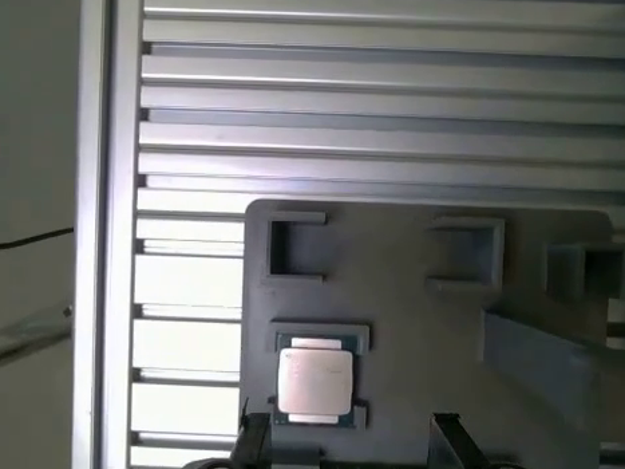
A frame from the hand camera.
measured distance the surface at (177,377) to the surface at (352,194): 6.1in.
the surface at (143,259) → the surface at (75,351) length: 2.8in.
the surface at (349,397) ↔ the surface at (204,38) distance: 9.0in.
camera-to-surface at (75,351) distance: 12.5in.
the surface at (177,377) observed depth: 12.7in.
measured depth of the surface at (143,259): 12.7in.
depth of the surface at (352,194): 12.7in.
